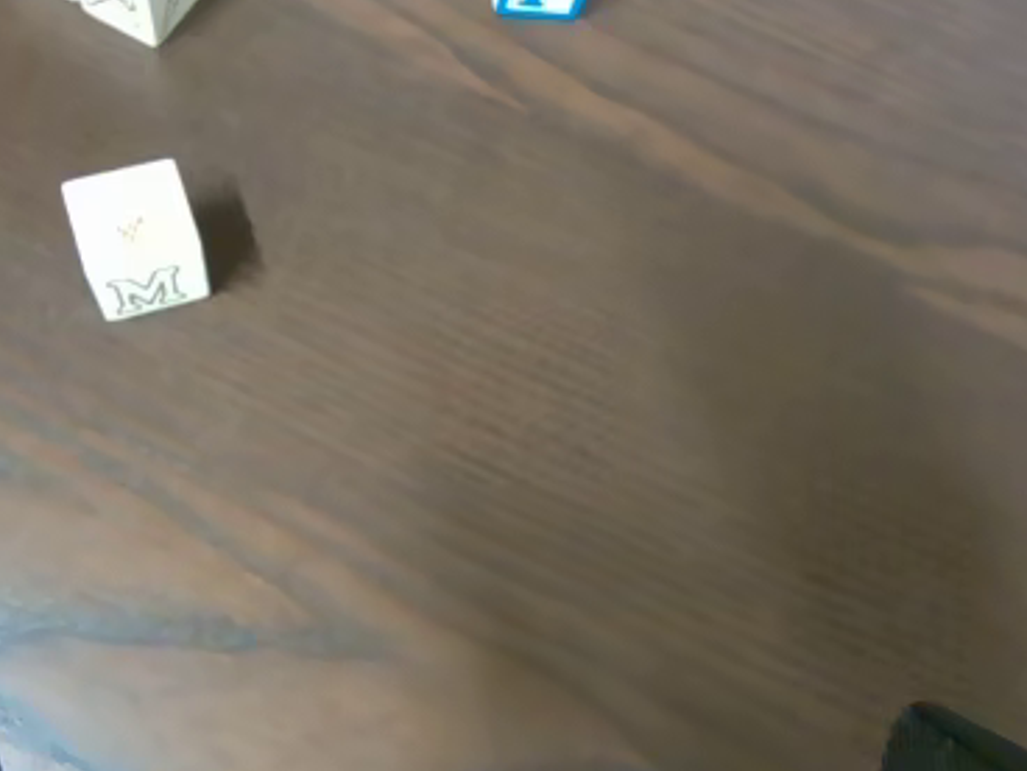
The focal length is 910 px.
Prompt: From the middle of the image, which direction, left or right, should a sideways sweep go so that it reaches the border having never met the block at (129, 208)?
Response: right

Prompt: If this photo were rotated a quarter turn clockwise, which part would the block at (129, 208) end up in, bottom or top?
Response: top

